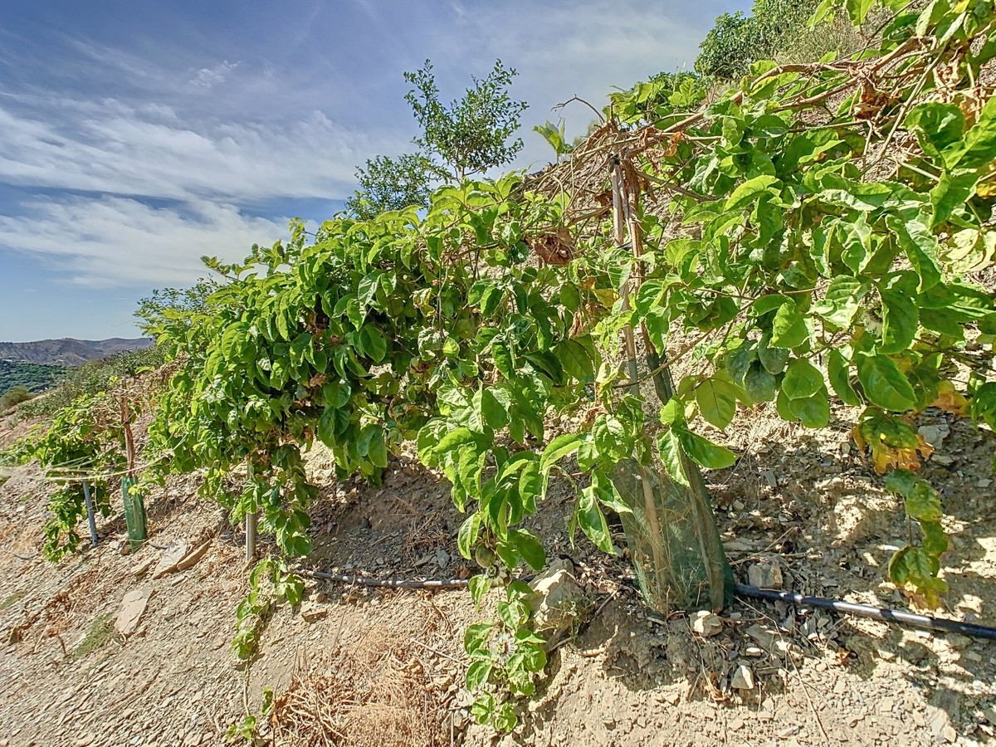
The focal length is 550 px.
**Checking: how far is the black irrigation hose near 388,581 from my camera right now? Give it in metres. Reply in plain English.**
Somewhere near 2.35 meters.

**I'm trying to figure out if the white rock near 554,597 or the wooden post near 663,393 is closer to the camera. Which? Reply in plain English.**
The wooden post is closer to the camera.

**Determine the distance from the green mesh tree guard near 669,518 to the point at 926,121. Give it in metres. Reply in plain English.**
Straight line: 1.10 meters.

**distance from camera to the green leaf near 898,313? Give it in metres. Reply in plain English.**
Estimated at 0.92 meters.

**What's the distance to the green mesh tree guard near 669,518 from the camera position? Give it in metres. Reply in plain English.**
The camera is 1.60 meters from the green mesh tree guard near 669,518.

